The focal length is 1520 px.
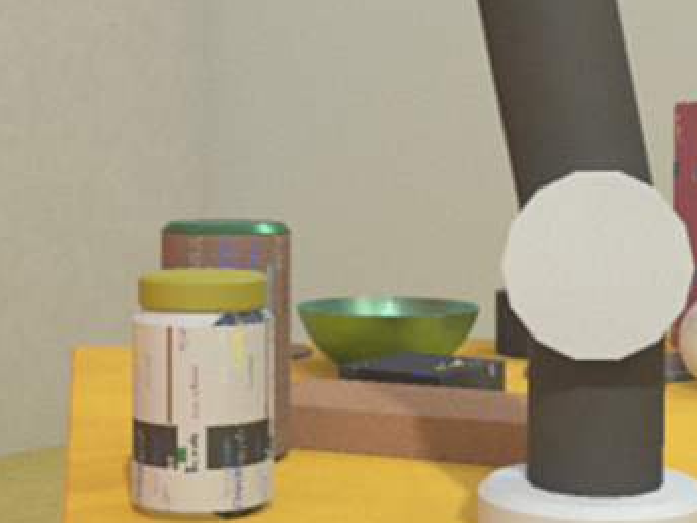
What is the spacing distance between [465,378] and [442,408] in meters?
0.108

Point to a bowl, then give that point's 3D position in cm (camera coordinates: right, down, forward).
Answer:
[385,331], at (2.6, 4.8, 103.4)

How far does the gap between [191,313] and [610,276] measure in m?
0.197

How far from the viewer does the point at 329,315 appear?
1045 mm

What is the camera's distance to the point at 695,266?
1.165 meters

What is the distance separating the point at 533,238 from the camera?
537 mm

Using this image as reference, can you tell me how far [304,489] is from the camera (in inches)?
28.29

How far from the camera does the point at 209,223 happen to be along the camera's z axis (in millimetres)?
760

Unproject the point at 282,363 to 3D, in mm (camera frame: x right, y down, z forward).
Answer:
(-33, 52, 772)

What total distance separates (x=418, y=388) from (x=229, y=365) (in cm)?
23.6

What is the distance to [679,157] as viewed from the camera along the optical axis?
120.5 cm

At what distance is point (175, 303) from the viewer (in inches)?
25.49

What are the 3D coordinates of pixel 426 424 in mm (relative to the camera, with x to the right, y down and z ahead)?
(40, 84, 781)

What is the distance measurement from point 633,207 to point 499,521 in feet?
0.411

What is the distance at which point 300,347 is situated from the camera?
3.880 ft
